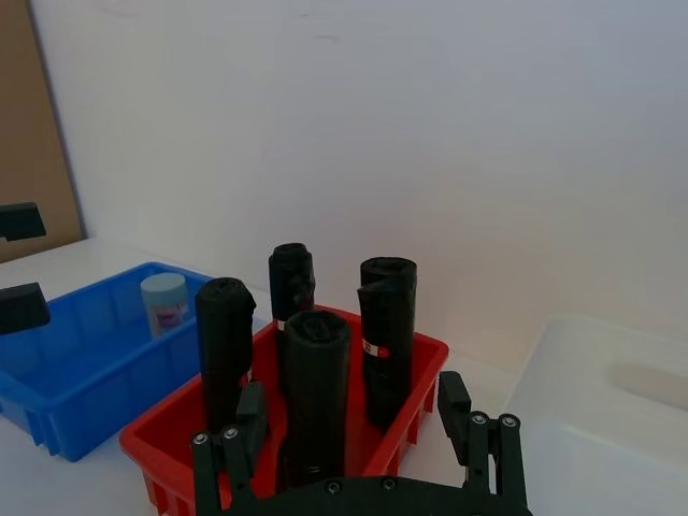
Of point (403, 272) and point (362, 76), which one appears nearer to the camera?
point (403, 272)

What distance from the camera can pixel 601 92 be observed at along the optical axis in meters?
0.361

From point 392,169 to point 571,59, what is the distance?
0.198 meters

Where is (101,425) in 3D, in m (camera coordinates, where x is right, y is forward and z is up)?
(-0.214, 0.373, -0.148)

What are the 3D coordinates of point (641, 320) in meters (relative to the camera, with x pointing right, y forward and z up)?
(0.287, 0.402, -0.060)

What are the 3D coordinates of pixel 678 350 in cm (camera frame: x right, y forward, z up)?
(27.1, 33.8, -7.5)

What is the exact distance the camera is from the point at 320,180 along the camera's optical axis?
1.764 feet

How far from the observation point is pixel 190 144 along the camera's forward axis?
24.83 inches

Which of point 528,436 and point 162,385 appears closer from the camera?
point 528,436

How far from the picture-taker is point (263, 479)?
0.349 meters

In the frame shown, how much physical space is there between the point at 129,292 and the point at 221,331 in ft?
1.036

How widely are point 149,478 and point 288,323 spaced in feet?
0.519

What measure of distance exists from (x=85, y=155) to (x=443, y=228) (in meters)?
0.678

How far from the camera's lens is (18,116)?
72.3 centimetres

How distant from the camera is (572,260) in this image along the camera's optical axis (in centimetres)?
41.7

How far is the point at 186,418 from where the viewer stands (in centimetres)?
34.4

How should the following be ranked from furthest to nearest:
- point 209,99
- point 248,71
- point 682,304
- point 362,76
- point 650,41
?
point 209,99, point 248,71, point 362,76, point 682,304, point 650,41

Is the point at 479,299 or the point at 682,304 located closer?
the point at 682,304

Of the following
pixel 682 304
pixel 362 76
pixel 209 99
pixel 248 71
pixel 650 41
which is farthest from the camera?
pixel 209 99

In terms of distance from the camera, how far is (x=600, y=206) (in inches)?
15.34

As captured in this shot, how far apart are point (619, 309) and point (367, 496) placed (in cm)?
39.9

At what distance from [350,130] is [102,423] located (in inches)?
15.34

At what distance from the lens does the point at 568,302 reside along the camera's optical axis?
0.433 metres
